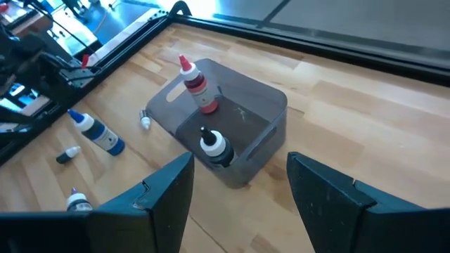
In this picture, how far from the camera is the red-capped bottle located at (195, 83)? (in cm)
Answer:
Around 36.8 centimeters.
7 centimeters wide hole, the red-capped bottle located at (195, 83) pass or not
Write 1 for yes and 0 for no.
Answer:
1
